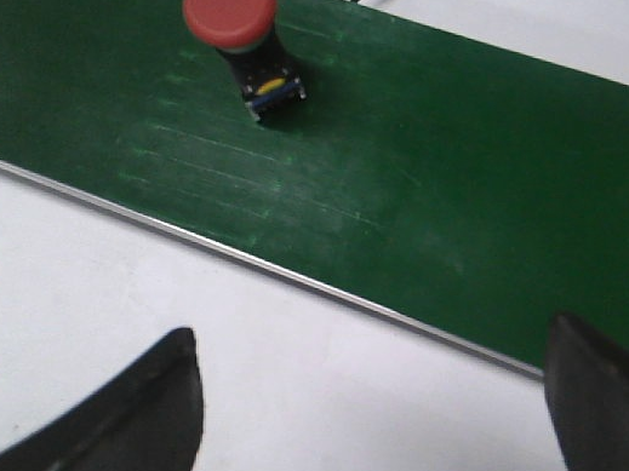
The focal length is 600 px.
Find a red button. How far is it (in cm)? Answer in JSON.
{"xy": [229, 3], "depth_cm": 22.8}
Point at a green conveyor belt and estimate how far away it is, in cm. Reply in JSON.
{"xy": [482, 188], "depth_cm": 29.1}
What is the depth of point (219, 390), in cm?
34.0
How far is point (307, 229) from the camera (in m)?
0.291
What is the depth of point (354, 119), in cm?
30.5
